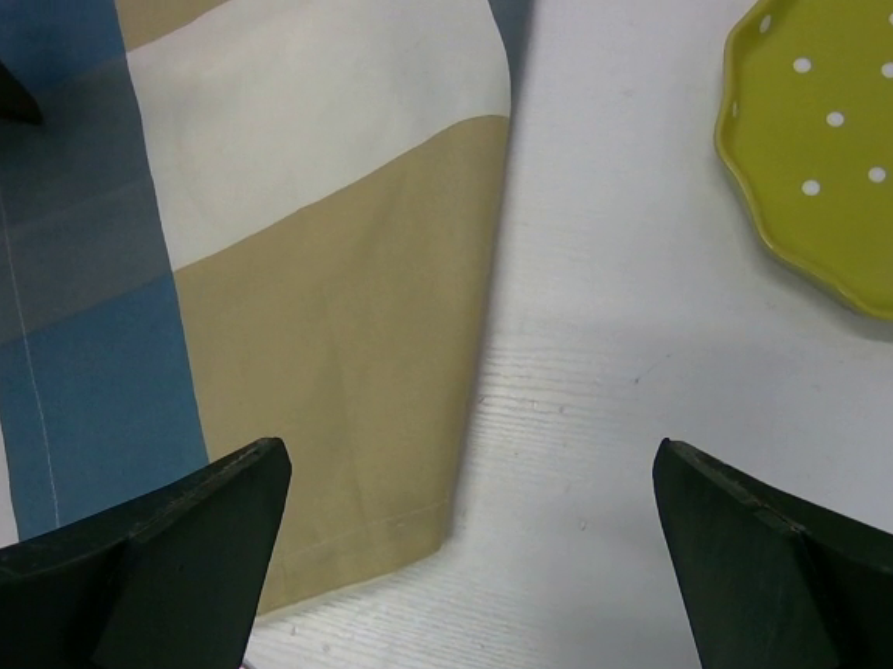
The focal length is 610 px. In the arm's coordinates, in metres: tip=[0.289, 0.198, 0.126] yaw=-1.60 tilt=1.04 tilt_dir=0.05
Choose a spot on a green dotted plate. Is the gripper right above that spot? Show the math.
Green dotted plate: at (842, 135)
Where the gripper would land: (511, 464)
Gap right in the picture ≈ 0.152 m
Gap up in the picture ≈ 0.144 m
Picture right, in the arm's axes = (cos(yaw), sin(yaw)) = (cos(-1.60), sin(-1.60)) = (-0.029, -1.000)
Picture up, in the arm's axes = (-sin(yaw), cos(yaw)) = (1.000, -0.029)
Move = gap right × picture right + gap up × picture up = 0.152 × (-0.029, -1.000) + 0.144 × (1.000, -0.029) = (0.140, -0.156) m
Target = tip + move = (0.289, 0.198) + (0.140, -0.156) = (0.429, 0.042) m
Distance to move = √(0.140² + (-0.156)²) = 0.210 m
Lined up (within 0.02 m)? 0.210 ≥ 0.02, so no
